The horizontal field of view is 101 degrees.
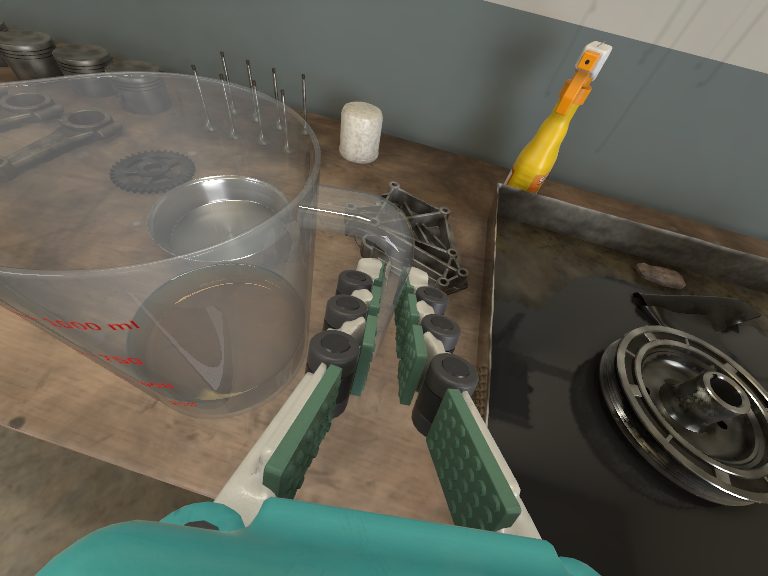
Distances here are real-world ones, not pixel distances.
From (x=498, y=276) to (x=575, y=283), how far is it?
0.361 feet

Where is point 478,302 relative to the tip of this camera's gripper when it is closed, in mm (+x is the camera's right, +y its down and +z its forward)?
(115, 13, 240)

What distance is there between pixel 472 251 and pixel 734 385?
0.286 meters

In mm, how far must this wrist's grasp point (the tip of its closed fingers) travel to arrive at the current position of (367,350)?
55

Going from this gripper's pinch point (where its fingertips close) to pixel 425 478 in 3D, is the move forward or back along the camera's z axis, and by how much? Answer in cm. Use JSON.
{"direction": "forward", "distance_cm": 11.4}

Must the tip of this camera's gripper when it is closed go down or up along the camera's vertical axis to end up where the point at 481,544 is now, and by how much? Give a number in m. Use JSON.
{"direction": "down", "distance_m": 0.031}

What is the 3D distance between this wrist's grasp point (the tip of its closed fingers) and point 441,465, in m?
0.078

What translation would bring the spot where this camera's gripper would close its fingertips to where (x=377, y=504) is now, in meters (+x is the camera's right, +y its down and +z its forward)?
(-0.007, 0.165, 0.098)

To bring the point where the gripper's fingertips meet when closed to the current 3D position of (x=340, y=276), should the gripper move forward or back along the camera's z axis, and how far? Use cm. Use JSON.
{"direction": "back", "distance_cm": 1.8}

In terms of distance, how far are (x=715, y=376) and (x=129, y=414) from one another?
1.682ft

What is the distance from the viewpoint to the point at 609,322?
1.269ft

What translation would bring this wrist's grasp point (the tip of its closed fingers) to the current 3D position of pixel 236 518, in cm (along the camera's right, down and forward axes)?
(-2.5, 3.0, -10.1)

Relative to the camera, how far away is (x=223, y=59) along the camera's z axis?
52.1 cm

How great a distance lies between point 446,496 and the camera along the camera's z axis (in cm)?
8.1

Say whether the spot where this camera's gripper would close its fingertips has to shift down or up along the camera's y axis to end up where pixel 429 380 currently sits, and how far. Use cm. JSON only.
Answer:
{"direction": "down", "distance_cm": 2.2}

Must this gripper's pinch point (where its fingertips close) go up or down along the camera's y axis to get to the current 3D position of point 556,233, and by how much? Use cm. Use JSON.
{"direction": "up", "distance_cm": 8.8}

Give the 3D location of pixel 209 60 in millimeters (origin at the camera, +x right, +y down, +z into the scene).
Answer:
(-338, -440, 610)

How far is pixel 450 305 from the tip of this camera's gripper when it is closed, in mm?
244

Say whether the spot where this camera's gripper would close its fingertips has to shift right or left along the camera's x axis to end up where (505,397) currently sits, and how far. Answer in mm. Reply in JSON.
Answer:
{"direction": "right", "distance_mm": 115}

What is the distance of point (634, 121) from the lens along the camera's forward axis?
1.675ft
